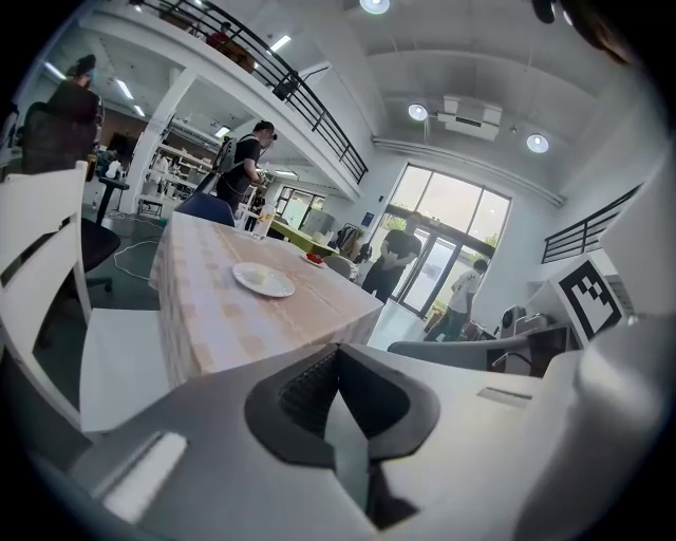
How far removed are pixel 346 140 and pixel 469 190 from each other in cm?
372.5

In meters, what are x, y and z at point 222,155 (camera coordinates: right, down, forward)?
(-1.153, -1.114, 1.197)

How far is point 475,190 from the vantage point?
3.434m

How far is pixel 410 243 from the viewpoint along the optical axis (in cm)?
175.3

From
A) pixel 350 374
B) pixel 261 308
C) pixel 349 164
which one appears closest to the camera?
pixel 350 374

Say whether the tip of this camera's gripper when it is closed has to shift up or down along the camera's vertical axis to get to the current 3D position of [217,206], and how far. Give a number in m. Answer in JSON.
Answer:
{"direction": "up", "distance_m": 0.470}

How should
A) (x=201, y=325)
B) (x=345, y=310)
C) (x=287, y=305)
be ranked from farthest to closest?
1. (x=345, y=310)
2. (x=287, y=305)
3. (x=201, y=325)

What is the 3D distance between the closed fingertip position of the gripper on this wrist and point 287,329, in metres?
0.169

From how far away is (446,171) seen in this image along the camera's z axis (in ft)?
12.434

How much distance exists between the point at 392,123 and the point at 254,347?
21.112 ft

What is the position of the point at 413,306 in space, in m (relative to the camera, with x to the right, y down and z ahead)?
(2.103, 1.110, 4.133)

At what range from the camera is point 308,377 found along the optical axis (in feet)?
0.241

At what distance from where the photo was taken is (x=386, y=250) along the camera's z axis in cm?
180.2

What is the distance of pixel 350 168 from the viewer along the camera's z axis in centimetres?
445.9

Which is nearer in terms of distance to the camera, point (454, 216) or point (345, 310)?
point (345, 310)

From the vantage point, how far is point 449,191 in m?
3.818

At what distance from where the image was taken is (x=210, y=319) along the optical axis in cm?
17.5

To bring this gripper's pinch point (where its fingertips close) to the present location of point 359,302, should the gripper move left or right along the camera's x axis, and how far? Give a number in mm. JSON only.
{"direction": "right", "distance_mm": 68}

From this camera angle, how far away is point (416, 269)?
4.182 meters

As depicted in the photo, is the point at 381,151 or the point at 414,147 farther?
the point at 381,151

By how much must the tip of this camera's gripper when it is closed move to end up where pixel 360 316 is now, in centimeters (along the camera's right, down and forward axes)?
(5.7, 8.7, 32.9)

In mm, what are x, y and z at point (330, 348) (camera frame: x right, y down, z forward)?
(-5, 53, 98)

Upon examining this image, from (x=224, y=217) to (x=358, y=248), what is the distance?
12.755 ft

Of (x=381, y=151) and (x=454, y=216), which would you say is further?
(x=381, y=151)

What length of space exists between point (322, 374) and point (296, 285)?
356 mm

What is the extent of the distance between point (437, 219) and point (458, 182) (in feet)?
4.526

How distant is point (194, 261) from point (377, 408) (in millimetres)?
386
